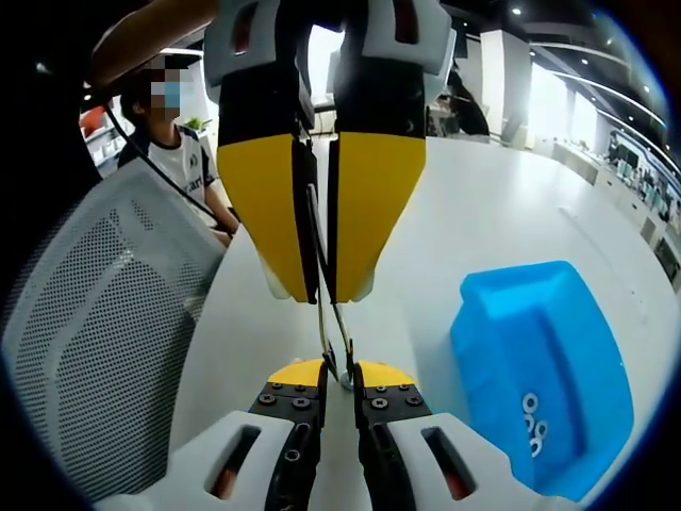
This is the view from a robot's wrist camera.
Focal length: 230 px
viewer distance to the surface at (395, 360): 14 cm
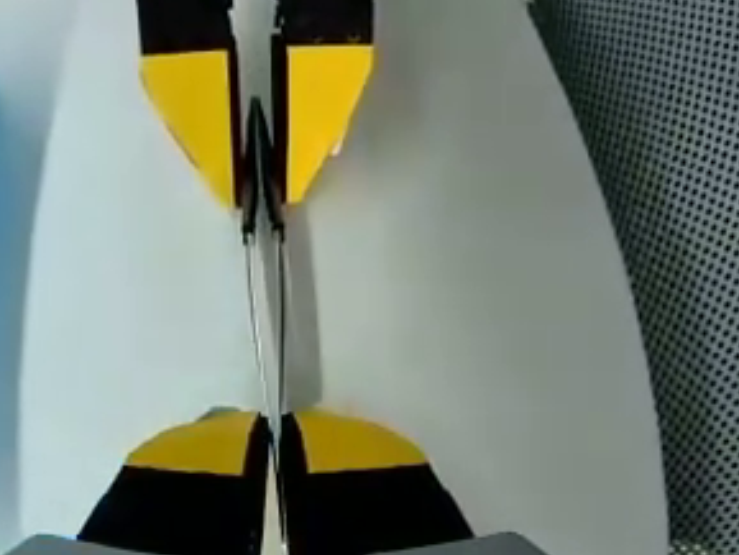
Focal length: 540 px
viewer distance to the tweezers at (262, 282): 14 cm
